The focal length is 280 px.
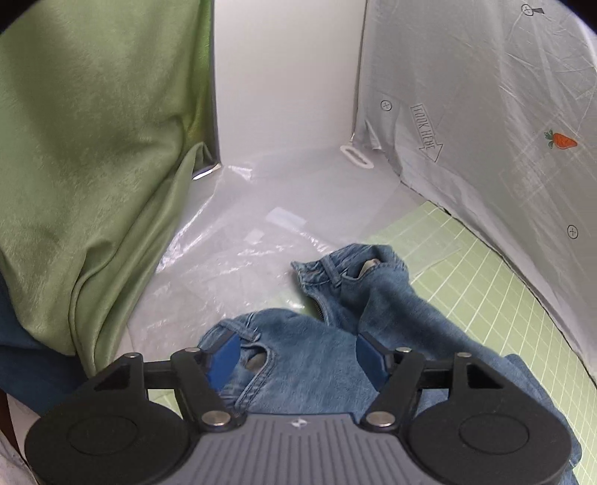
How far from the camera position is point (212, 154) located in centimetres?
45.5

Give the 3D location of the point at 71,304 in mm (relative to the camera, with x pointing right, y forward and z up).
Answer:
(-287, 286, -39)

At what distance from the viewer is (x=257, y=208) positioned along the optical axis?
0.430 metres

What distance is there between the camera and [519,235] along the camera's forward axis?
0.444 m

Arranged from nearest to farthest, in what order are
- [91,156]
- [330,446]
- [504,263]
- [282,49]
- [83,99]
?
[330,446]
[83,99]
[91,156]
[282,49]
[504,263]

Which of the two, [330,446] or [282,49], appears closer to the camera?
[330,446]

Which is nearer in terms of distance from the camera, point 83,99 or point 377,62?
point 83,99

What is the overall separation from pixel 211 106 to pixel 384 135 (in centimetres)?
40.9

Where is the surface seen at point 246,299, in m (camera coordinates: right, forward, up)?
(-0.051, 0.325, -0.029)

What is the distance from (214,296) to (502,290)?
49.1 centimetres

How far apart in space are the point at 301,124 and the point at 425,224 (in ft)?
1.036

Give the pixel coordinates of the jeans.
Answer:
(336, 335)

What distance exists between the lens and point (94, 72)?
0.195 metres

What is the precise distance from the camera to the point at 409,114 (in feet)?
1.726

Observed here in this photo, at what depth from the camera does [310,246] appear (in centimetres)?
39.5

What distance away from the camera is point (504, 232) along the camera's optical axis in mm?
470

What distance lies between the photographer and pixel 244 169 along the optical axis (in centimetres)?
47.8

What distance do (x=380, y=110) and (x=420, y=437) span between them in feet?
2.271
